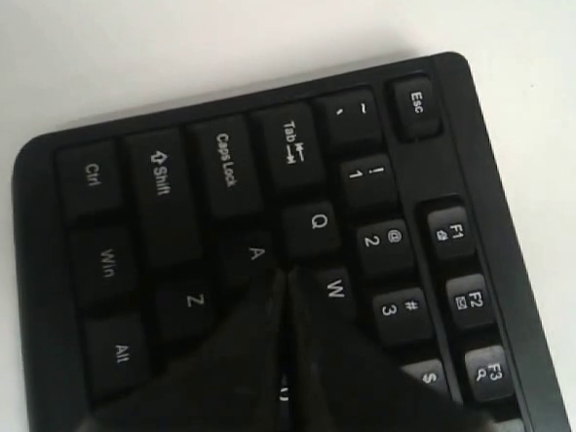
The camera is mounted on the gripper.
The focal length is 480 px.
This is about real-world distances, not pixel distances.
The spot at pixel column 17, row 4 lies at a distance from the spot at pixel column 509, row 343 of about 0.183 m.
The spot at pixel column 17, row 4 appears at a camera distance of 0.155 m.
Measured from the camera, the spot at pixel column 179, row 94 is 0.155 m away.
